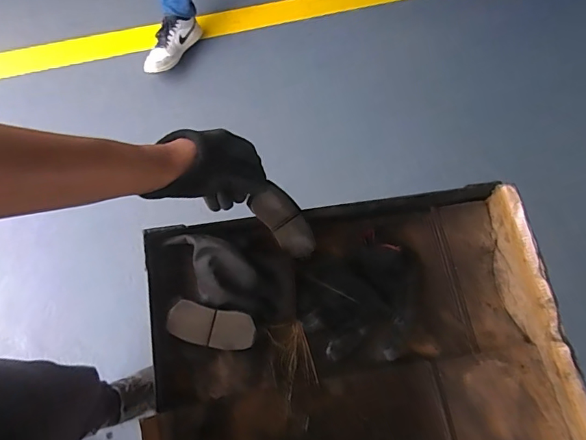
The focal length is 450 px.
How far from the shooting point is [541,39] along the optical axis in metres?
1.69

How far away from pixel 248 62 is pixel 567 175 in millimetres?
1201

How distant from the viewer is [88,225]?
1291 mm

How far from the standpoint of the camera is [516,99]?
5.431 feet

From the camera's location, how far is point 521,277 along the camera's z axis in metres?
0.55

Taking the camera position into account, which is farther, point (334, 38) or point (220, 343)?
point (334, 38)

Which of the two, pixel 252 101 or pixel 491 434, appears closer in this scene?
pixel 491 434

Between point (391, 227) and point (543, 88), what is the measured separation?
141.3cm

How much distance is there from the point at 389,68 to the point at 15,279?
1.41m

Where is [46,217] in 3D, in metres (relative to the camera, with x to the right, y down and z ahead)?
(-0.718, -0.007, 1.283)

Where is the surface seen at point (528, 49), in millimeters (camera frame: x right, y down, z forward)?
(874, -632, 1681)

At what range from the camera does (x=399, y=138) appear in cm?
163.5

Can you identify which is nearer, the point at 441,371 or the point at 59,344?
the point at 441,371

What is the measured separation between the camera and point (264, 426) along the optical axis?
49.8 centimetres

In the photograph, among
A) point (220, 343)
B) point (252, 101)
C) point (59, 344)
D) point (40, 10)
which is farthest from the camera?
point (40, 10)

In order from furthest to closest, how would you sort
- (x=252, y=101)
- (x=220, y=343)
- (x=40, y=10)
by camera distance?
(x=40, y=10), (x=252, y=101), (x=220, y=343)

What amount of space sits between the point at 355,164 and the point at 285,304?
1151mm

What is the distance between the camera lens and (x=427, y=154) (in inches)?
64.01

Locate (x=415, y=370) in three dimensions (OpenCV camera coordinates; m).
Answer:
(0.143, 0.176, 0.525)

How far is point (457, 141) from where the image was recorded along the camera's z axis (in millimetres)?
1624

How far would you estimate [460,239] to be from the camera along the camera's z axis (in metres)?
0.60

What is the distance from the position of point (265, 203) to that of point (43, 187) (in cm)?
23.1

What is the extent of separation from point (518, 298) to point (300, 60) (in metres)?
1.30
